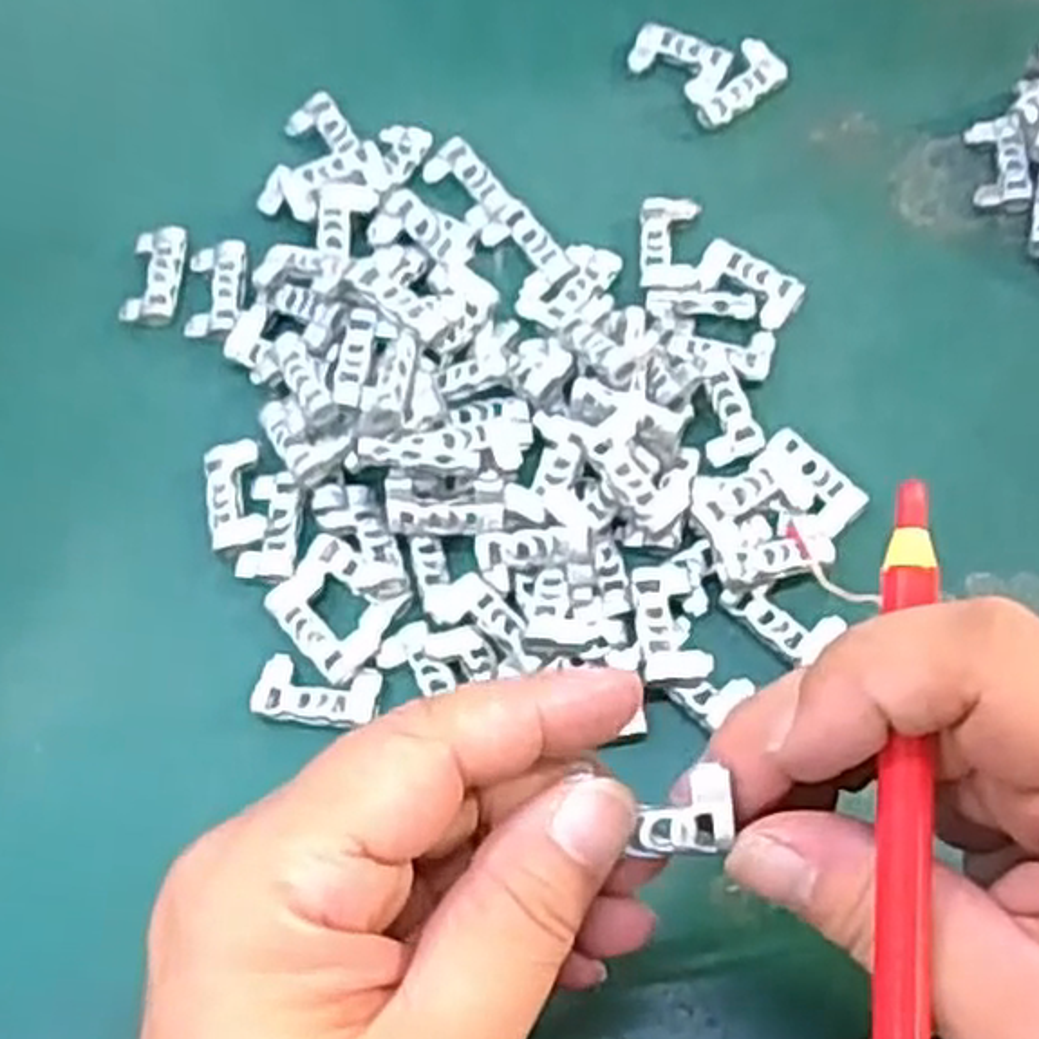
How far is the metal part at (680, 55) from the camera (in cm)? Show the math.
Endpoints: (633, 41), (726, 77)
True size ≈ 3.0 cm
Size in the image = √((726 - 633)² + (77 - 41)²) = 100 px
Focal length ≈ 1240 px
Distance = focal length × true size / size in the image = 1240 × 3.0 / 100 = 37.2 cm
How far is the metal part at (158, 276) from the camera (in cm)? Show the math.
Endpoints: (169, 226), (147, 326)
True size ≈ 2.9 cm
Size in the image = √((169 - 147)² + (326 - 226)²) = 102 px
Distance = focal length × true size / size in the image = 1240 × 2.9 / 102 = 35.3 cm
